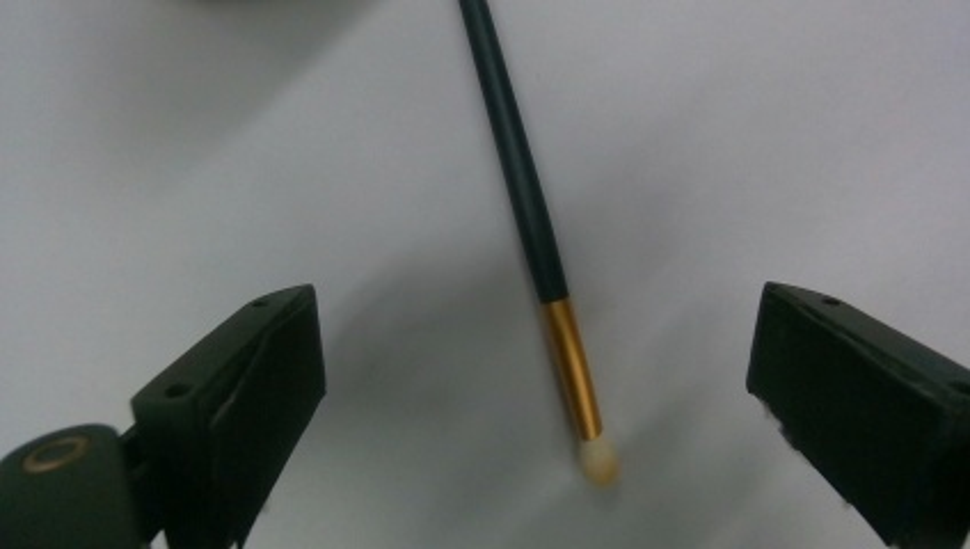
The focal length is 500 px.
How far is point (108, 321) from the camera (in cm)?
12.0
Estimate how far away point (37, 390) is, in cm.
12.1
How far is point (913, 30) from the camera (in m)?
0.122
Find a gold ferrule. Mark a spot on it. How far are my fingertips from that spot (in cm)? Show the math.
Where the fingertips would meet: at (528, 307), depth: about 11.4 cm
Gold ferrule: at (561, 319), depth: about 11.9 cm
Forward = object depth - fingertip depth = 11.9 - 11.4 = 0.5 cm
Right of the fingertips: about 0.9 cm
Down from the fingertips: about 0.3 cm
Total distance = sqrt(forward^2 + right^2 + down^2) = sqrt(0.5^2 + 0.9^2 + 0.3^2) = 1.1 cm
